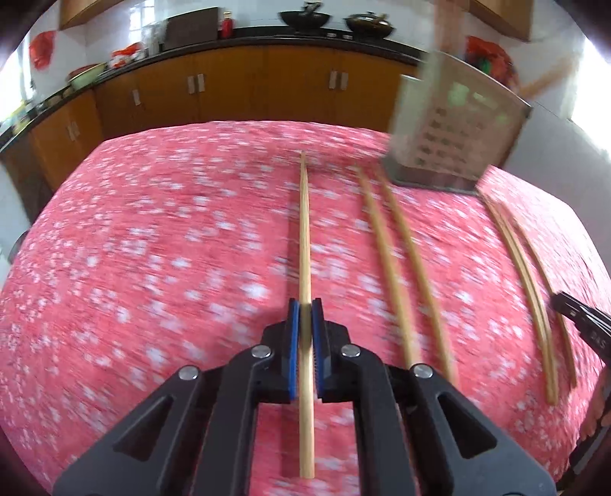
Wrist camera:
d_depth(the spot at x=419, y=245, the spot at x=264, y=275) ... 2.7 centimetres
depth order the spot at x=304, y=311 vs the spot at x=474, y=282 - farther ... the spot at x=474, y=282
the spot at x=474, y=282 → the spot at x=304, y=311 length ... 13.8 centimetres
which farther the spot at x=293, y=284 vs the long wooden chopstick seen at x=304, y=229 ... the long wooden chopstick seen at x=304, y=229
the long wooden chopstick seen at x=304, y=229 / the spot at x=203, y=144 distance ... 18.4 centimetres
